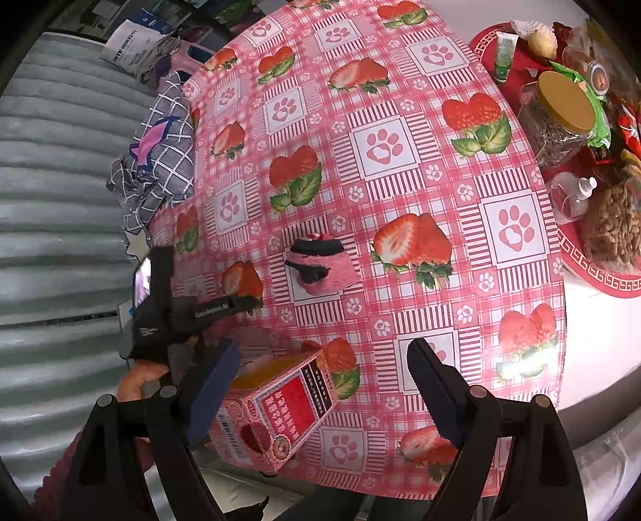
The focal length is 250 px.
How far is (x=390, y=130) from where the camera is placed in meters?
0.25

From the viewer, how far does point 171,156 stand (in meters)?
0.36

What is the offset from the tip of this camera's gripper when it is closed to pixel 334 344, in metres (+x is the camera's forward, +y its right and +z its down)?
(0.162, 0.013, 0.049)

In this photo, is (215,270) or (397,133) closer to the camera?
(397,133)

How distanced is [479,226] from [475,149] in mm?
88

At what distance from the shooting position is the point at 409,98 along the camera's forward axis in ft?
0.77

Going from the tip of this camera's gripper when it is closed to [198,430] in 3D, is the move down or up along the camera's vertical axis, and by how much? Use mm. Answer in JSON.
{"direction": "down", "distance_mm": 18}

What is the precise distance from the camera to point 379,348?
268 millimetres

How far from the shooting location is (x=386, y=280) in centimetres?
26.2

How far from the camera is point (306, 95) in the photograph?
0.30 meters

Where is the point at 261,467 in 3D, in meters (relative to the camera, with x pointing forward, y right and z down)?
(0.160, -0.053, 0.166)

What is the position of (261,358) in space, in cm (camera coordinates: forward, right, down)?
(30.7, -8.2, 11.3)

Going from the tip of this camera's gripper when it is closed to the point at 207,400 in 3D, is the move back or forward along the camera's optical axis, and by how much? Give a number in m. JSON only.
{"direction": "back", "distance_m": 0.051}

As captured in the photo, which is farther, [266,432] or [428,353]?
[266,432]

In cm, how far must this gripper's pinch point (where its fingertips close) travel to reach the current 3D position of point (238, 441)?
13.5

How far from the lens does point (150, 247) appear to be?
47.3cm

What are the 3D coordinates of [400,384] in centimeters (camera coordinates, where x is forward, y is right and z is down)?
(25.6, 8.9, 12.9)

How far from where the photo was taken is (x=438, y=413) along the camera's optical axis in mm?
78

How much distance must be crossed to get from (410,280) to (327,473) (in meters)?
0.29

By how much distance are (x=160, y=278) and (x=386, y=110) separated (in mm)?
318

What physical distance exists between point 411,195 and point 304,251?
13.1 cm

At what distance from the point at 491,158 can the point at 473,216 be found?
7.2 cm

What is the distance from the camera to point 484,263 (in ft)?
0.71

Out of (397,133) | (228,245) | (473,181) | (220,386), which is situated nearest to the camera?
(220,386)

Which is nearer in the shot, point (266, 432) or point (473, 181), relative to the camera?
point (266, 432)

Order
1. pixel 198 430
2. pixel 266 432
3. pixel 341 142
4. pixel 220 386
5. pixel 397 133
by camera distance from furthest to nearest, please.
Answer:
pixel 341 142
pixel 397 133
pixel 266 432
pixel 220 386
pixel 198 430

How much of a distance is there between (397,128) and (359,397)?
0.33m
